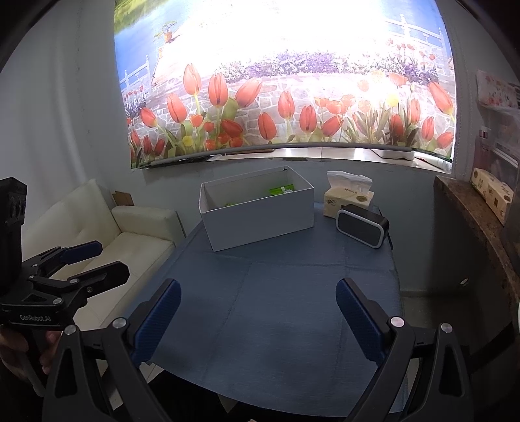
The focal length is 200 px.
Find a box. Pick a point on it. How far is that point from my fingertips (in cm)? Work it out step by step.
Where the fingertips would meet: pixel (258, 279), depth ≈ 12.9 cm
Box: pixel (253, 216), depth ≈ 48.6 cm
Ahead = object depth - fingertip depth = 48.6 - 12.9 = 35.7 cm
Right of the fingertips ≈ -0.8 cm
Down from the fingertips ≈ -5.6 cm
Distance = √(ahead² + right² + down²) = √(35.7² + (-0.8)² + (-5.6)²) = 36.1 cm
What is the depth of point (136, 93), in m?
0.66
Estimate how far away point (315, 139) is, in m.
0.62
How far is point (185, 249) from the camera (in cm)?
53.7
